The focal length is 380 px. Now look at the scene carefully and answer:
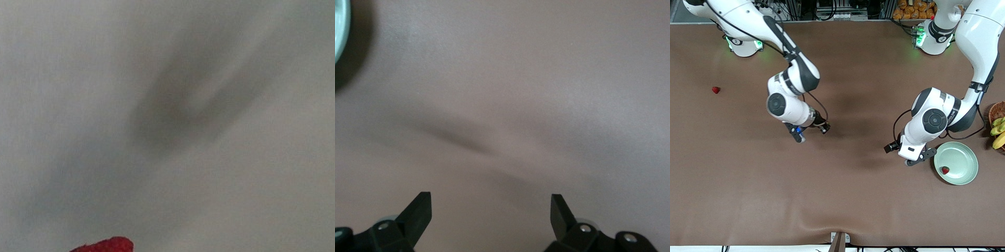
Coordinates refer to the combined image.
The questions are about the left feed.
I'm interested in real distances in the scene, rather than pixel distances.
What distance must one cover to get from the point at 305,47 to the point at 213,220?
0.377 feet

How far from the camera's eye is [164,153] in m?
0.219

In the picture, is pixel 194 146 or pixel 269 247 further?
pixel 269 247

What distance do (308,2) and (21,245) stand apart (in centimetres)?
22.3

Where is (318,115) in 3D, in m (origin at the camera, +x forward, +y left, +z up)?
(0.215, -0.080, 0.005)

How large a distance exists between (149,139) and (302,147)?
0.283ft

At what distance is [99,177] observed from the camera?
223mm

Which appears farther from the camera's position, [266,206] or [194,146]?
[266,206]

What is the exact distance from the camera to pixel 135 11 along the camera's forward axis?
0.605 ft

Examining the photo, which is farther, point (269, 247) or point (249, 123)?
point (269, 247)

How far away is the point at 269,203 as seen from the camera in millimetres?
238

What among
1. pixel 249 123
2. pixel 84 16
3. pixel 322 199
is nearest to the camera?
pixel 84 16

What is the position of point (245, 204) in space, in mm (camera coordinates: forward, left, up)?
(238, -47, -49)

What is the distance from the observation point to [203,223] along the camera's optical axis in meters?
0.242

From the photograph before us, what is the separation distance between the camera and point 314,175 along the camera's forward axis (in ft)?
0.758

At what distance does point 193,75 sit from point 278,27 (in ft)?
0.152

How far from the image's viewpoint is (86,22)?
0.607 ft

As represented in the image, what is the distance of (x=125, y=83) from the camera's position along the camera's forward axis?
0.200m

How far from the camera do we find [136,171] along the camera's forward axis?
223mm

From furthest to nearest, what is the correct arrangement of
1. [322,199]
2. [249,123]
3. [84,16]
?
1. [322,199]
2. [249,123]
3. [84,16]

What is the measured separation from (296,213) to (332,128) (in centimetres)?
5.9

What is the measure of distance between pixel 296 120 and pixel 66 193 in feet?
0.460

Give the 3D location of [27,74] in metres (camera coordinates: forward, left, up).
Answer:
(0.194, 0.075, 0.028)
